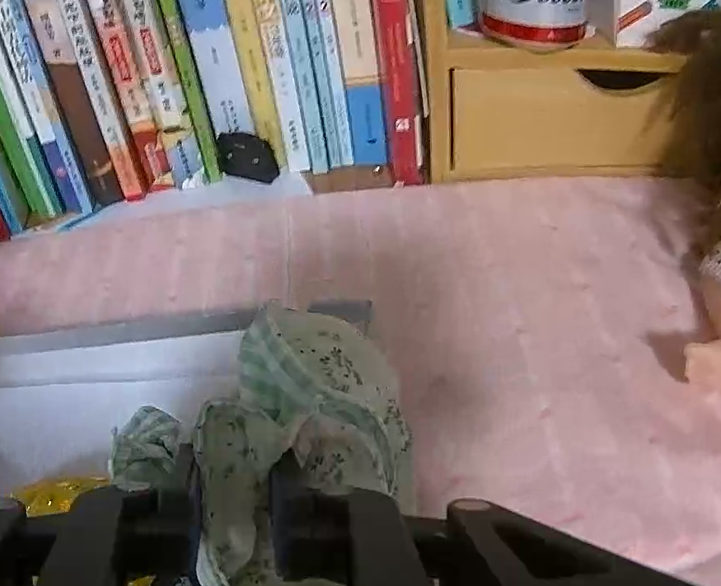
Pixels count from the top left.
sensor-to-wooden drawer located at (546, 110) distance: 35 cm
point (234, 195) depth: 40 cm
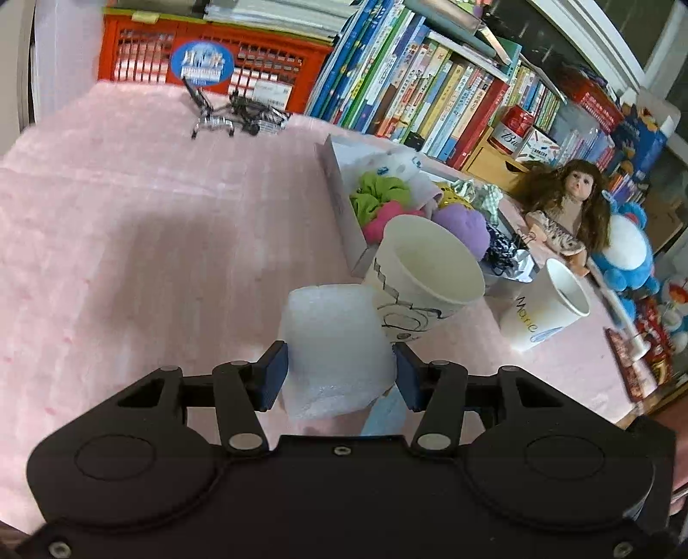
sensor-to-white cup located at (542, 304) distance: 27 cm
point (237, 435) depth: 6 cm
